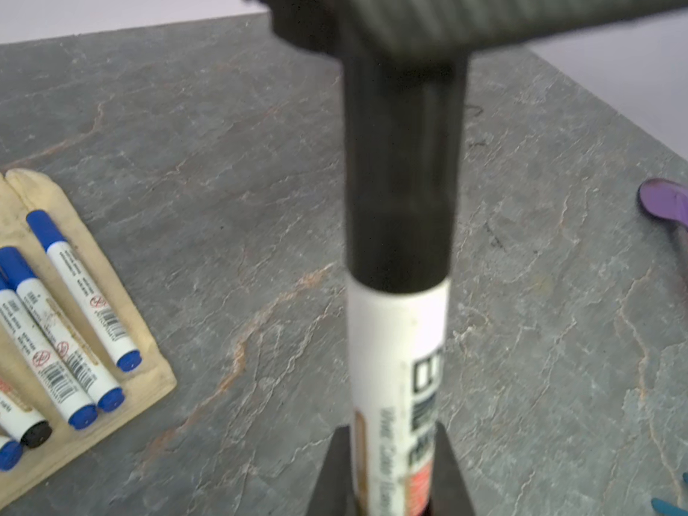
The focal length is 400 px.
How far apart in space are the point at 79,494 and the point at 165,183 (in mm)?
221

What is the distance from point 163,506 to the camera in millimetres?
244

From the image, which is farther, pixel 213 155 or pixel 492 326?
pixel 213 155

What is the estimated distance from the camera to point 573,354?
12.51 inches

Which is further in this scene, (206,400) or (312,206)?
(312,206)

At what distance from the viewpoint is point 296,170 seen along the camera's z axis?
0.399 m

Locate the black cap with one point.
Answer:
(398,178)

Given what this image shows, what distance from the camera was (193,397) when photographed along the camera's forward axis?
0.275m

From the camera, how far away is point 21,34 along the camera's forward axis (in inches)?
18.13

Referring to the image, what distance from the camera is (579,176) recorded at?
0.449 metres

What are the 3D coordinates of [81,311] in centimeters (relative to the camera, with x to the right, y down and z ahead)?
(-17.2, 3.1, 29.0)

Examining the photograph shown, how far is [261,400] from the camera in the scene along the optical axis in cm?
27.8

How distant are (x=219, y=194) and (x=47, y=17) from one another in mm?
309

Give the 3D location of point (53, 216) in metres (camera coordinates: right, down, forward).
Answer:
(-0.217, -0.031, 0.327)

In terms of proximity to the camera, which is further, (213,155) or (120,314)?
(213,155)

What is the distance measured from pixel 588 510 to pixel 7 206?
17.74 inches

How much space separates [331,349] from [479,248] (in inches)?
6.53

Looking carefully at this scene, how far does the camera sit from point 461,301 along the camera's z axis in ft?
1.099
